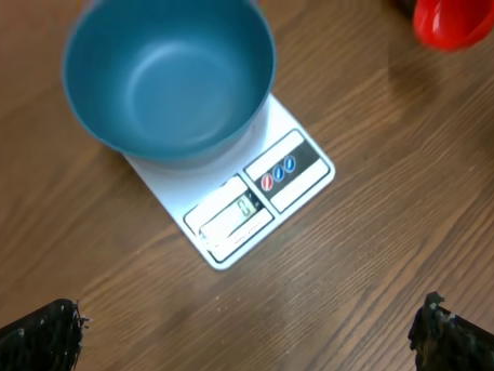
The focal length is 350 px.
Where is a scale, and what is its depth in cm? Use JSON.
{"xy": [229, 195], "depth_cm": 33.4}
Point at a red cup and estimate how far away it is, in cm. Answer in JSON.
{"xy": [452, 22], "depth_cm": 28.8}
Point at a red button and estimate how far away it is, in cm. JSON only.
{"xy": [267, 180], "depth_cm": 33.9}
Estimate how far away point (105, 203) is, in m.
0.356
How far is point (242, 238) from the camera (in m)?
0.330
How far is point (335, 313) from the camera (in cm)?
32.9
